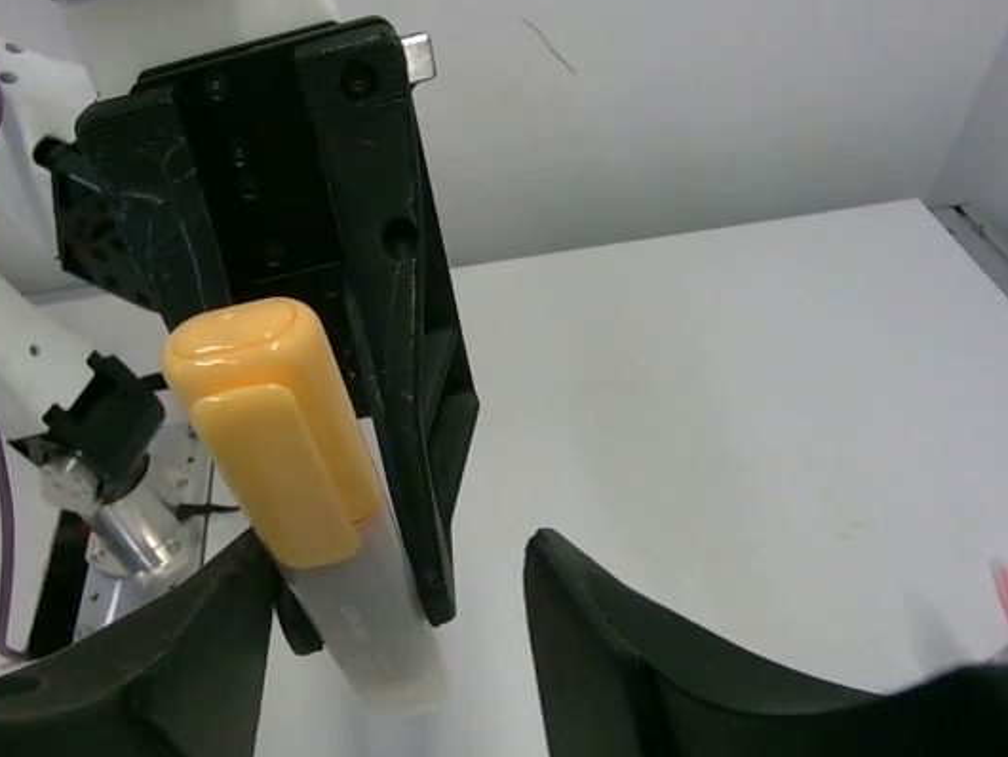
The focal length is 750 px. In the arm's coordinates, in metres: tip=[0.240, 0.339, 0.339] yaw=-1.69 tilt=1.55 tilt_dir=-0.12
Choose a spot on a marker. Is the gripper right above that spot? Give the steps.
Marker: pixel (252, 368)
Going straight down, the gripper lands at: (400, 549)
Offset right in the picture ≈ -0.012 m
Offset up in the picture ≈ -0.008 m, ignoring height (the point only appears above the landing spot because of the viewpoint)
Picture right, in the arm's axes = (cos(yaw), sin(yaw)) = (cos(-1.69), sin(-1.69)) = (-0.119, -0.993)
Picture up, in the arm's axes = (-sin(yaw), cos(yaw)) = (0.993, -0.119)
Move = offset right × picture right + offset up × picture up = -0.012 × (-0.119, -0.993) + (-0.008) × (0.993, -0.119) = (-0.007, 0.013) m
Goal = tip + move = (0.240, 0.339) + (-0.007, 0.013) = (0.233, 0.352) m
Distance to move = √((-0.007)² + 0.013²) = 0.015 m
Lined up (within 0.02 m)? 0.015 < 0.02, so yes
